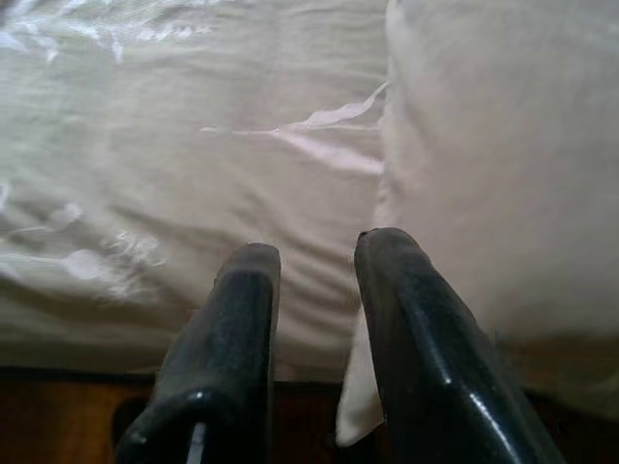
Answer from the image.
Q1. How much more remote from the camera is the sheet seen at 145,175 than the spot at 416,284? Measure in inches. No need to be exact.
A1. Around 6 in.

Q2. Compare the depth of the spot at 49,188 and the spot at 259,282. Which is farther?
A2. The spot at 49,188.

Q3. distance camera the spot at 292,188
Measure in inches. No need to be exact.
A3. Around 9 in.

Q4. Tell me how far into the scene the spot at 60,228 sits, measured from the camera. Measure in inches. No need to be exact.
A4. Around 9 in.

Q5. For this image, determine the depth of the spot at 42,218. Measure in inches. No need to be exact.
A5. Around 9 in.

